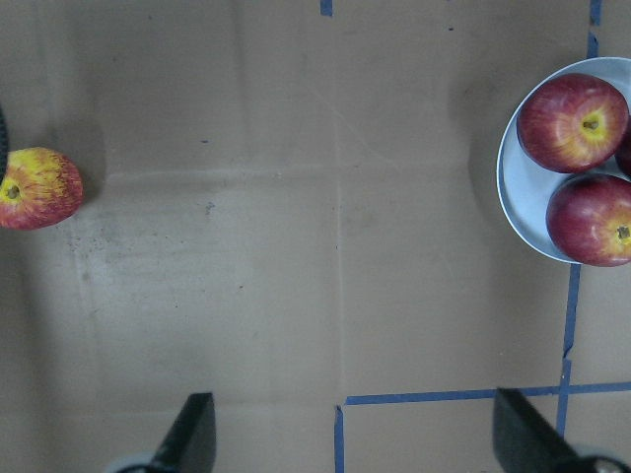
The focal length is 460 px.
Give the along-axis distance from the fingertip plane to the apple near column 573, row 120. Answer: approximately 8.0 in
